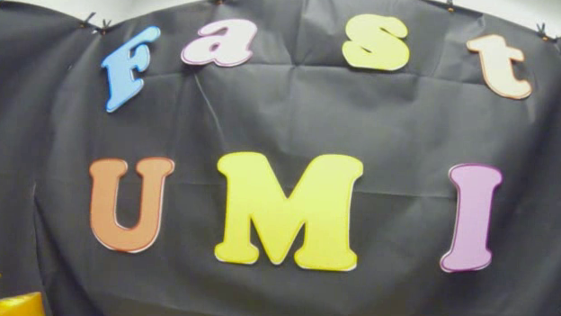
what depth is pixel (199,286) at 66.4cm
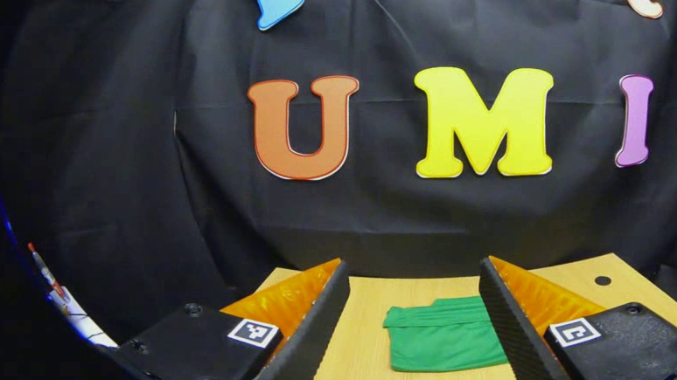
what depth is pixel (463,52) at 54.2cm
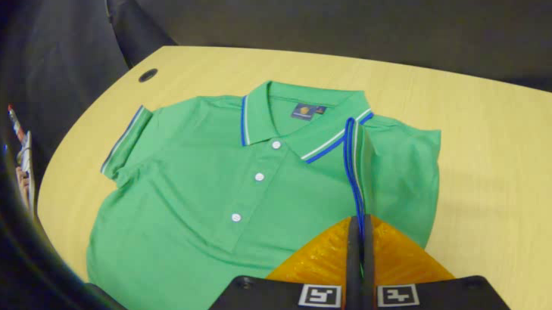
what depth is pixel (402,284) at 7.3cm
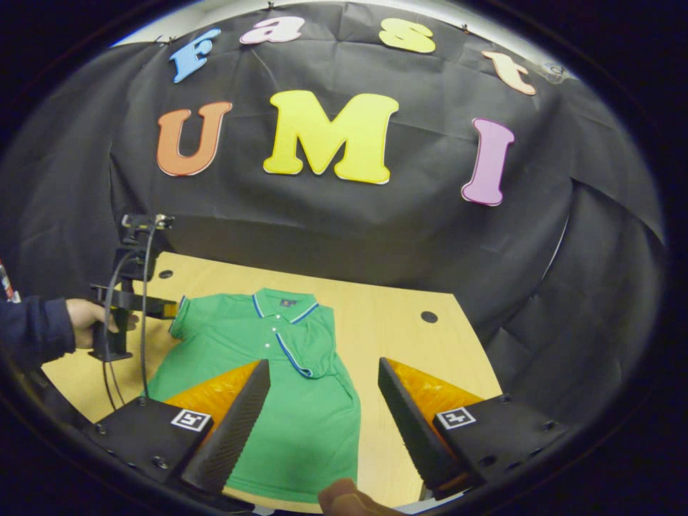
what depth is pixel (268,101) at 49.9cm
